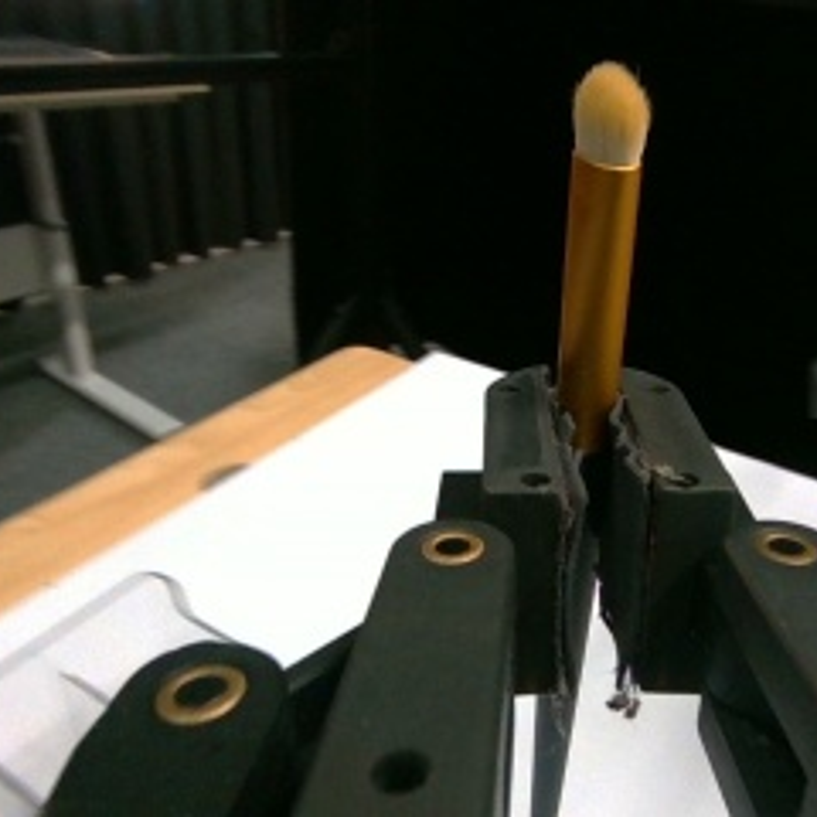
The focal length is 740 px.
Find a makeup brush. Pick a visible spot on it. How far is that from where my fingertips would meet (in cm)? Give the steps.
Where the fingertips would meet: at (570, 458), depth ≈ 11.4 cm
Makeup brush: at (611, 100), depth ≈ 7.5 cm
Ahead = object depth - fingertip depth = 7.5 - 11.4 = -3.9 cm
Right of the fingertips ≈ 0.1 cm
Down from the fingertips ≈ -3.9 cm
Straight-line distance = √(ahead² + right² + down²) = √((-3.9)² + 0.1² + (-3.9)²) = 5.5 cm
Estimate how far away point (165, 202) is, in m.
2.337
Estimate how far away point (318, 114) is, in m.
1.432
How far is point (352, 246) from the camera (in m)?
1.559
